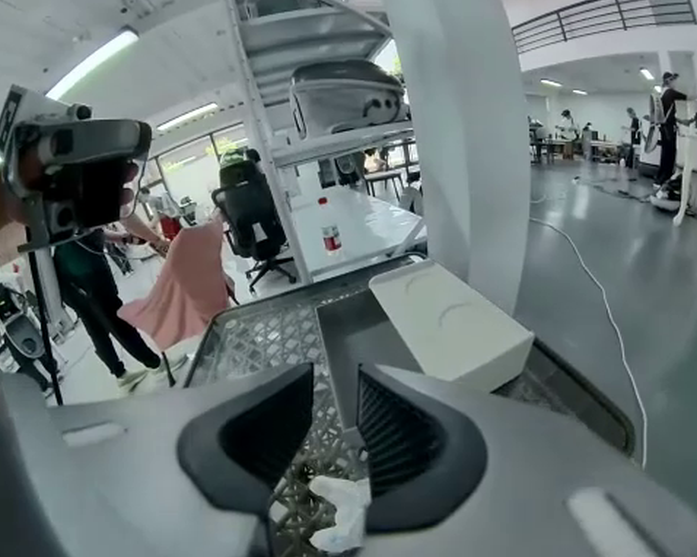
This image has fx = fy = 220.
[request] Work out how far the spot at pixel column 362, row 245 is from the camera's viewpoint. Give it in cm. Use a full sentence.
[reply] In this image, the depth of the spot at pixel column 362, row 245 is roughly 87.5 cm.
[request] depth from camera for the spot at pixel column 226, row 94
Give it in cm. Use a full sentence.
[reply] From the lens, the spot at pixel column 226, row 94 is about 296.5 cm away.
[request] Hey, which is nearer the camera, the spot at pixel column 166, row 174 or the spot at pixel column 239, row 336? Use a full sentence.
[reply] Of the spot at pixel column 166, row 174 and the spot at pixel column 239, row 336, the shallower in depth is the spot at pixel column 239, row 336.
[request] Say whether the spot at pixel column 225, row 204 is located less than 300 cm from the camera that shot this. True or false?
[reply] true
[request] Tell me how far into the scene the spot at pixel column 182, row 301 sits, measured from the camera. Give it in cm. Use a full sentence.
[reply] Relative to the camera, the spot at pixel column 182, row 301 sits at a depth of 99.4 cm.
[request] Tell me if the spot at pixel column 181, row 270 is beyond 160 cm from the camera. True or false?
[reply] false
